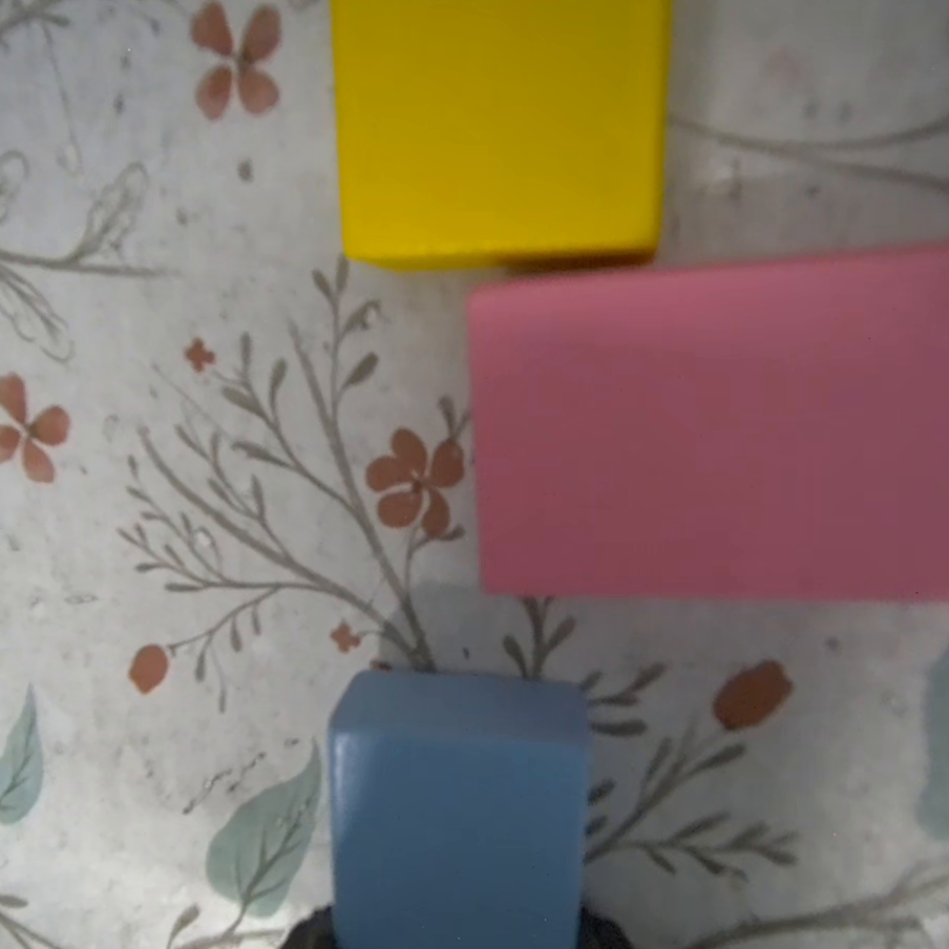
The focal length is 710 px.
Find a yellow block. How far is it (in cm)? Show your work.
Pixel: (498, 40)
Edges: (337, 102), (663, 102)
Apparent size = 663 - 337 = 326 px
Physical size ≈ 2.9 cm
Depth = focal length * physical size / apparent size = 710 * 2.9 / 326 = 6.3 cm
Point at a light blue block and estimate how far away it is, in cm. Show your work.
Pixel: (456, 758)
Edges: (334, 922), (576, 938)
Apparent size = sqrt((576 - 334)^2 + (938 - 922)^2) = 243 px
Physical size ≈ 2.9 cm
Depth = focal length * physical size / apparent size = 710 * 2.9 / 243 = 8.5 cm
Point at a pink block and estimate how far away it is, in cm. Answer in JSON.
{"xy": [931, 421], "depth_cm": 6.0}
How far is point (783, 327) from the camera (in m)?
0.060
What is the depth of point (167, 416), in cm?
9.4
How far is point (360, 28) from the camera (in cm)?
6.3
